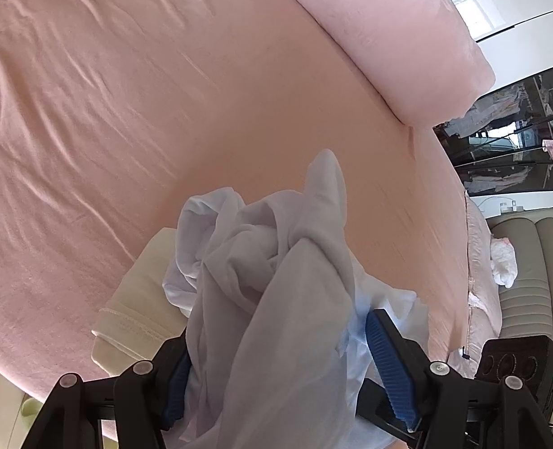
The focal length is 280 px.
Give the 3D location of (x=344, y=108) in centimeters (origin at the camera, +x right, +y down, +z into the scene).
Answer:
(14.4, -25.2, 55.6)

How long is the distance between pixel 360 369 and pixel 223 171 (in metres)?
0.260

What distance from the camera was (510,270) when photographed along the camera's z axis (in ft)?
3.155

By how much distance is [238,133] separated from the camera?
0.343m

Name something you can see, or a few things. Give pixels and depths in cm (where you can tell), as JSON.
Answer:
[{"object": "pink pillow", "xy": [385, 22], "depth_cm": 54.5}, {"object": "cream folded garment", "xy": [133, 314], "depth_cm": 14.3}, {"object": "dark glass cabinet", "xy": [520, 121]}, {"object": "pale blue garment", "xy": [268, 301], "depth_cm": 9.3}, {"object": "pink bed", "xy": [115, 112], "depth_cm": 23.9}, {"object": "grey sofa", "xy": [533, 274]}]

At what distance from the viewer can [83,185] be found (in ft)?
0.670

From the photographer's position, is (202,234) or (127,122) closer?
(202,234)

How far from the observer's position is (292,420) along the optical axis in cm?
7.6

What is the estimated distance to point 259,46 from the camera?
1.415 feet

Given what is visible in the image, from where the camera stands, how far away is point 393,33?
561 mm

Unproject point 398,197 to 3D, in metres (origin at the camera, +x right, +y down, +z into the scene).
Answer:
(0.280, -0.066, 0.599)

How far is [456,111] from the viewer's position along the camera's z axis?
0.656 meters

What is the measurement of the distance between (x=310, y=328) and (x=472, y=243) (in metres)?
1.243

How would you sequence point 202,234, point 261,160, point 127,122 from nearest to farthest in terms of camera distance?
point 202,234 < point 127,122 < point 261,160

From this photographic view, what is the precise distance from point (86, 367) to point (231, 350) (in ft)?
0.556

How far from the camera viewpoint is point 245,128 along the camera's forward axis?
0.353 meters

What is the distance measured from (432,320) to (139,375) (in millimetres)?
678

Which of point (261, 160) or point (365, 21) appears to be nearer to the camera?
point (261, 160)
